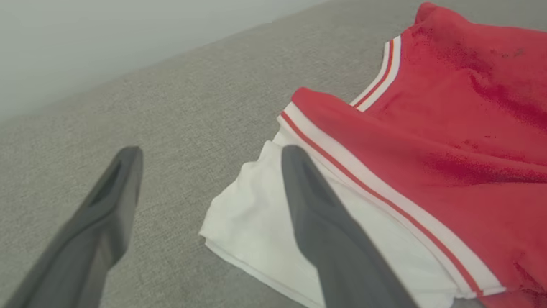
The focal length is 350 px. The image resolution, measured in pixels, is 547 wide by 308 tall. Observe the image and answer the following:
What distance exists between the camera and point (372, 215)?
0.733 feet

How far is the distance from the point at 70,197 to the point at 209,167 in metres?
0.105

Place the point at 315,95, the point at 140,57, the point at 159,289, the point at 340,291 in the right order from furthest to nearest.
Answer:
the point at 140,57 > the point at 315,95 > the point at 159,289 > the point at 340,291

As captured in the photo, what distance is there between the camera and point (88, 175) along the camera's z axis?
0.258 m

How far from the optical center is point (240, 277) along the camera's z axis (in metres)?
0.208

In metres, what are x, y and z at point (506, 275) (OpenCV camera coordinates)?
(0.118, 0.061, 0.196)

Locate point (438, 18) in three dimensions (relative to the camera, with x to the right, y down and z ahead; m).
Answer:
(0.143, -0.119, 0.320)

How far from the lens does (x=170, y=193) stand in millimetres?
246

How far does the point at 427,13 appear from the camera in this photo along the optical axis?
336 mm

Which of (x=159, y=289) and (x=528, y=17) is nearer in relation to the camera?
(x=159, y=289)

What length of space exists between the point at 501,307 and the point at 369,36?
27.2cm

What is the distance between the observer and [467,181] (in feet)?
0.782

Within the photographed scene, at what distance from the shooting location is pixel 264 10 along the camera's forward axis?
586mm

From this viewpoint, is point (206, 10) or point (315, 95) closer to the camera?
point (315, 95)

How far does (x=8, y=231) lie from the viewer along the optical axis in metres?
0.226

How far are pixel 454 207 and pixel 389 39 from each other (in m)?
0.213

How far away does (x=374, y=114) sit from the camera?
0.954ft

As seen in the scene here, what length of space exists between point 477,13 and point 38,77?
55.1 centimetres

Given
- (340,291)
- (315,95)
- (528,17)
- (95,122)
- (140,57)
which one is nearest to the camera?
(340,291)

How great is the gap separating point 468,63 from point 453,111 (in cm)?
4.9

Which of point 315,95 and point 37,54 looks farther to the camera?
point 37,54

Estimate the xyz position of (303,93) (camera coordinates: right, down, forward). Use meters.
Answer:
(0.020, -0.042, 0.247)

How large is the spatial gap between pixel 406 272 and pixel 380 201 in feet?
0.144
